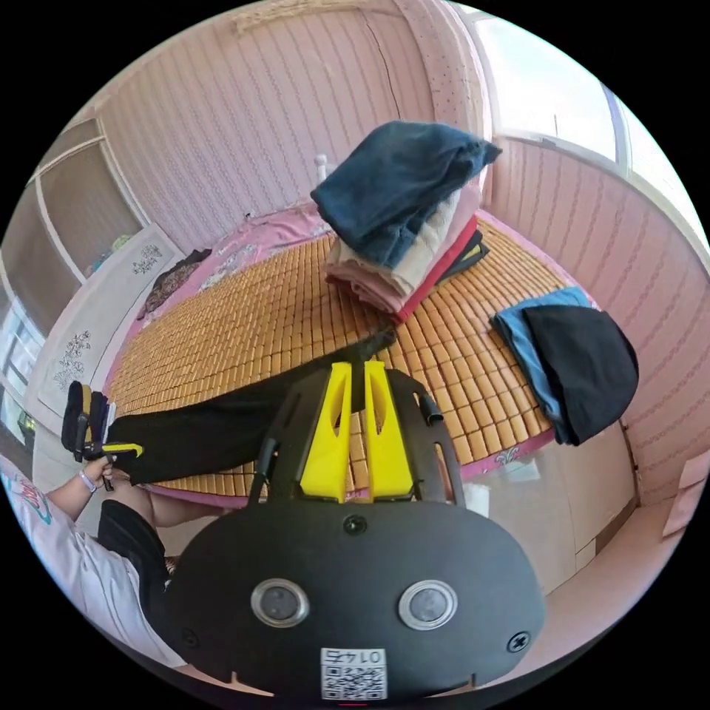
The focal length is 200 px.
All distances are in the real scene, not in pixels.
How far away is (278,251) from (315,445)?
857 millimetres

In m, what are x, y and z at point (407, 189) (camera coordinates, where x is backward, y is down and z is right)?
(-0.224, -0.237, 0.071)

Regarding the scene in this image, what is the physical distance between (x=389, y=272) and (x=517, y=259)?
1.370 ft

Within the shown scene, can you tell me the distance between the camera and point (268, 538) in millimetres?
39

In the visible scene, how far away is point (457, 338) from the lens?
33.0 centimetres

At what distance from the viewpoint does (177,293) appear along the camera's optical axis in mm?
889

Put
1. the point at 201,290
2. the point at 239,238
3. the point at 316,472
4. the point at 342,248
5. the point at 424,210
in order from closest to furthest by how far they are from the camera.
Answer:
the point at 316,472
the point at 424,210
the point at 342,248
the point at 201,290
the point at 239,238

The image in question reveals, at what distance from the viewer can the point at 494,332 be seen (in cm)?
31.8

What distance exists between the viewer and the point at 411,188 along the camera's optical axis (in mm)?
222

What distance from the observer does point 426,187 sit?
21.3cm

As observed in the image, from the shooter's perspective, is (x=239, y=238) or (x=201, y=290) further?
(x=239, y=238)

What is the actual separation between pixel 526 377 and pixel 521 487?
26.37 inches

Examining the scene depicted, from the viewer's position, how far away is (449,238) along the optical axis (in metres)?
0.289

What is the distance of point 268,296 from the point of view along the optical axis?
55.0 cm

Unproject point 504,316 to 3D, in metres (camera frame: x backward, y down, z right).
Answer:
(-0.296, -0.075, 0.254)

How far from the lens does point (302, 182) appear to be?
119.6 centimetres

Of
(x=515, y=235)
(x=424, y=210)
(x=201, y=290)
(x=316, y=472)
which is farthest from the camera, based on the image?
(x=201, y=290)

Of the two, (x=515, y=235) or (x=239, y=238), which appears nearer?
(x=515, y=235)

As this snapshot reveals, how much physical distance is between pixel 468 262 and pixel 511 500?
838 millimetres

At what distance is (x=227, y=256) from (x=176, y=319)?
477mm

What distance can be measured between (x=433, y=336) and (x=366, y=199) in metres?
0.252

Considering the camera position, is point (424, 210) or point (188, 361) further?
point (188, 361)

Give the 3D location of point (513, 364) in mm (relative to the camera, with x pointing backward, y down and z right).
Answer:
(-277, 5, 254)
